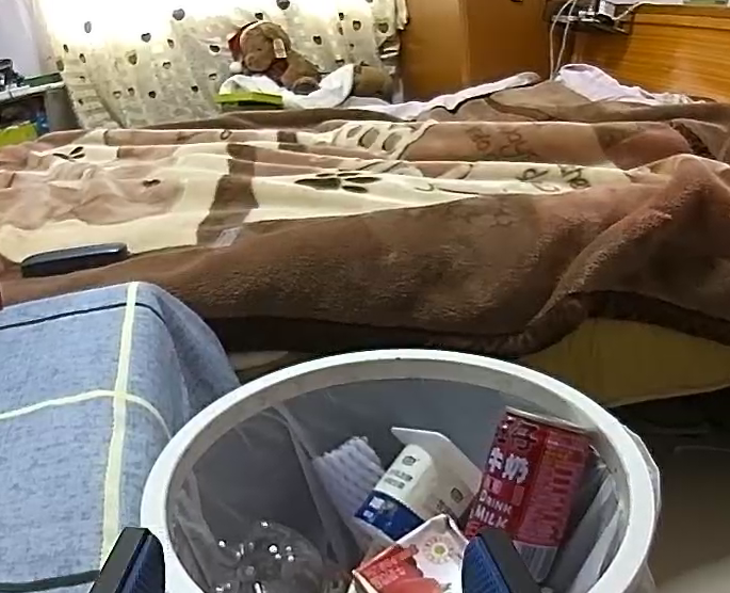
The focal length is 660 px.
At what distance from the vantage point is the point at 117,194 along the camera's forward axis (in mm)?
1041

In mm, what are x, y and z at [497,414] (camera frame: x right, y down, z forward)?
(77, 67, 374)

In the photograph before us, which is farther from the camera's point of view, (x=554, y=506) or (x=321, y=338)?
(x=321, y=338)

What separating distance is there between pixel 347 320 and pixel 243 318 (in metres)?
0.11

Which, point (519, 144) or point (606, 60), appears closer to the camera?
point (519, 144)

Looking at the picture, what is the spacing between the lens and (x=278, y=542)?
29.3 centimetres

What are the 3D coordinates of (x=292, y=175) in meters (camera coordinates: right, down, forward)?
(-0.123, -0.211, 1.126)

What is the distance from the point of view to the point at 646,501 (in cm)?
25.7

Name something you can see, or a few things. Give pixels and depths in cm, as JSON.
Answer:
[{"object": "bin", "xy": [627, 464], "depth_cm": 28.3}, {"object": "can", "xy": [536, 485], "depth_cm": 29.4}]

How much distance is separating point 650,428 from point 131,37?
2.38 metres

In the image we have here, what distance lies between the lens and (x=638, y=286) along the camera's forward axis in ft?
2.55

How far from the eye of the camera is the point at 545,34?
2045 millimetres

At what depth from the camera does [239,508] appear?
0.35 metres

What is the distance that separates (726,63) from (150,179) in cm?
135.8

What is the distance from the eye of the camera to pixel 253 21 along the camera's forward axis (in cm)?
256.5

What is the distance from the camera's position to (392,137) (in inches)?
51.06

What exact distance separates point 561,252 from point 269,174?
574 millimetres

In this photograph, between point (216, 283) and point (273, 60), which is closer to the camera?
point (216, 283)
